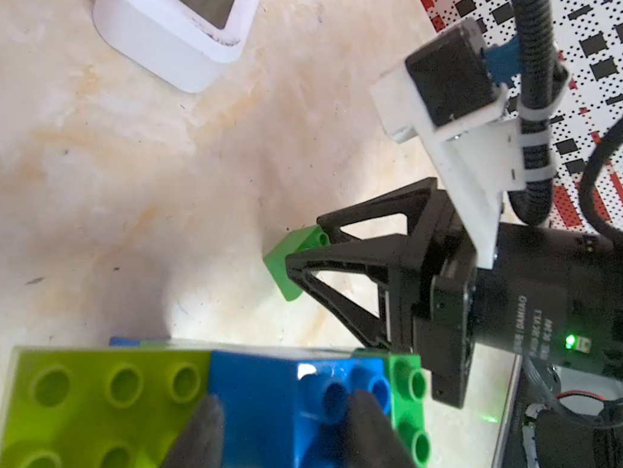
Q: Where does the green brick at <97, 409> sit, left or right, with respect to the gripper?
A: left
